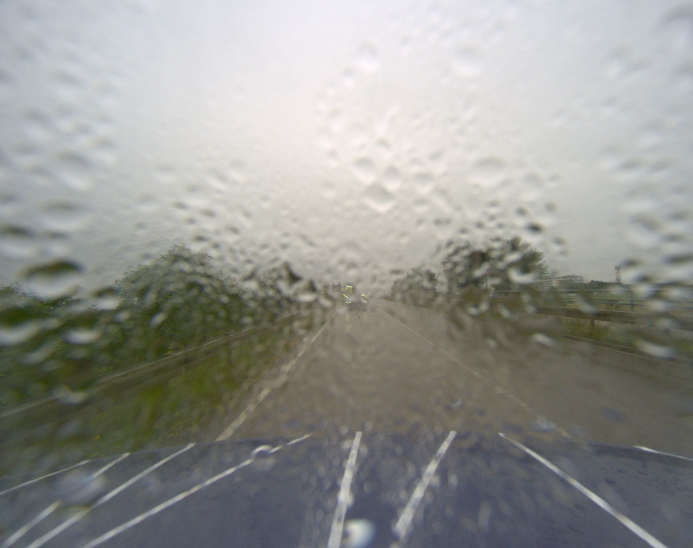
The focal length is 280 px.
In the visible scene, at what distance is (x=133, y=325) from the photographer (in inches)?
398

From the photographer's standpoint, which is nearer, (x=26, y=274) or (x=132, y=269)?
(x=26, y=274)

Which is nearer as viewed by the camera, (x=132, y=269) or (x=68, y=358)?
(x=68, y=358)

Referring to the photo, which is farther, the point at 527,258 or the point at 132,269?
the point at 527,258

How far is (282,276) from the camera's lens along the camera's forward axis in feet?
89.7

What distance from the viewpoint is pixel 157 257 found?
12.6m

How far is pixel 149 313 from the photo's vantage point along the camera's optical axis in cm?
1091

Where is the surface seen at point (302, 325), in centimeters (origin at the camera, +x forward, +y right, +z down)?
(1218, -189, 229)

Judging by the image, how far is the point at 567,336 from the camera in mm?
7955

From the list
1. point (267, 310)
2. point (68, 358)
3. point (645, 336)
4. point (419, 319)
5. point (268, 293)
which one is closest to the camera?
point (645, 336)

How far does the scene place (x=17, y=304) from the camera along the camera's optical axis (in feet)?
23.1

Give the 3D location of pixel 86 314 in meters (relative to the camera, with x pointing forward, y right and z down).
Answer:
(7.82, -6.98, 1.12)

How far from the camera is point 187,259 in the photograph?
41.3 ft

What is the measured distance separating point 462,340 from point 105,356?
469 inches

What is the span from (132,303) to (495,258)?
82.6ft

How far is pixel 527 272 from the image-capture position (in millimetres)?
20748

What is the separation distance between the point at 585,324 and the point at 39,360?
15248 mm

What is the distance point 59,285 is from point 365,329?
9711mm

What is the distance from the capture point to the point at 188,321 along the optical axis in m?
10.5

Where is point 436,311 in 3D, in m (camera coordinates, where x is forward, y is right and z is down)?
(20.44, 6.84, 2.87)

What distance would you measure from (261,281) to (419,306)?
15.2 metres

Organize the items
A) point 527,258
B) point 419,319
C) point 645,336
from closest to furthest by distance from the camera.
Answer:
point 645,336 < point 419,319 < point 527,258

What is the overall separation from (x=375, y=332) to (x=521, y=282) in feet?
58.0
